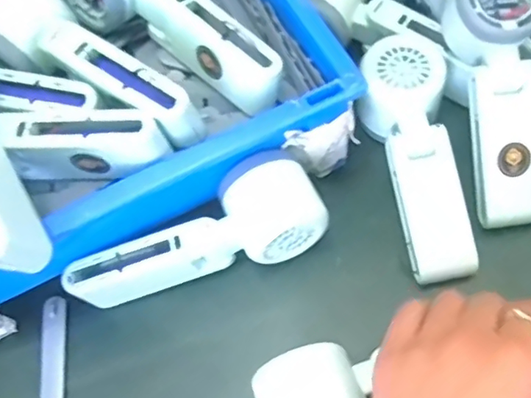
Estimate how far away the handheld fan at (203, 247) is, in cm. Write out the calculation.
Edges: (86, 302), (306, 171)
Actual size ≈ 16.9 cm
Size in pixels = sqrt((306 - 86)^2 + (302 - 171)^2) = 256 px
Focal length ≈ 540 px
Distance from the camera = focal length * actual size / size in pixels = 540 * 16.9 / 256 = 35.6 cm
